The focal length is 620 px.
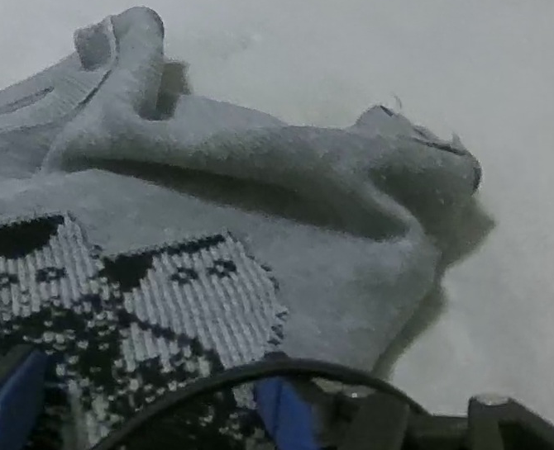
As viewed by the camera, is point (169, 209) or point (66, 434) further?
point (169, 209)

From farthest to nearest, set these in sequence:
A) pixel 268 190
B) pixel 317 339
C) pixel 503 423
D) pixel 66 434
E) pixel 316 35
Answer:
1. pixel 316 35
2. pixel 268 190
3. pixel 317 339
4. pixel 66 434
5. pixel 503 423

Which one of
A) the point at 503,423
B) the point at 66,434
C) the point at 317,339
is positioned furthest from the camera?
the point at 317,339

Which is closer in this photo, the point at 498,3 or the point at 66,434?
the point at 66,434

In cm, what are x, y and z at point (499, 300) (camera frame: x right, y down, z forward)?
(7.7, 2.6, 20.1)

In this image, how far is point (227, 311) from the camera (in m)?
0.17

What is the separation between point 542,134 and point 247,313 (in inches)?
6.68

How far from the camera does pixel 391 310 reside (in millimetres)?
188

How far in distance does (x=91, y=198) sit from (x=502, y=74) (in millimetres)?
207

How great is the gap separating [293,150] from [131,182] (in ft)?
0.21

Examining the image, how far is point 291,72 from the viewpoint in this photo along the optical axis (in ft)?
1.03

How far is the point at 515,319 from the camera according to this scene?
194 mm

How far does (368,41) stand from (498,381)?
8.13 inches

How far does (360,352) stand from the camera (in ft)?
0.56

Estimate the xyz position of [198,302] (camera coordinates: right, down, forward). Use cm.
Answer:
(-2.2, 2.2, 17.4)

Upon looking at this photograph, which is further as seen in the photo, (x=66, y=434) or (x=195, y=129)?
(x=195, y=129)

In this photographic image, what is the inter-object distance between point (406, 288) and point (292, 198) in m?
0.05

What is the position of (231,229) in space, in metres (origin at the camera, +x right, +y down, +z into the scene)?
(-0.015, 0.001, 0.205)

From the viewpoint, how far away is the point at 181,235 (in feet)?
0.66

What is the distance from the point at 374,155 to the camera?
203 mm

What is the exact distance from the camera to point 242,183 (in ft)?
0.71

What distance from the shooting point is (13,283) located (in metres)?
0.18

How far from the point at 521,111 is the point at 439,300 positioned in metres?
0.12
